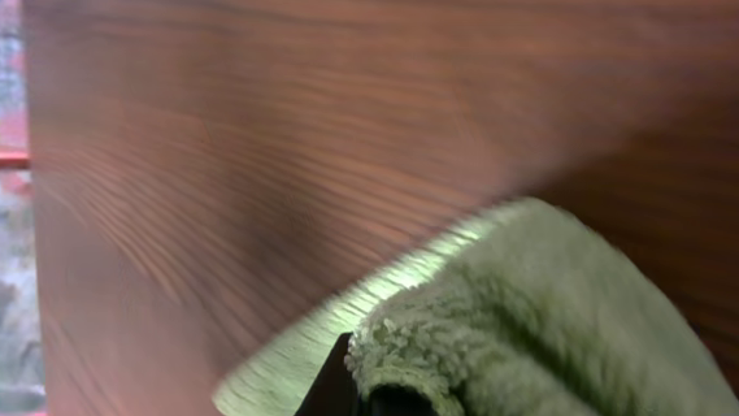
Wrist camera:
[INFO] measured depth of point 151,304: 348 millimetres
[INFO] point 105,47 depth (from camera): 373 millimetres
[INFO] point 674,329 to point 714,410 straight line: 19 millimetres
[INFO] point 114,393 camera distance: 437 millimetres
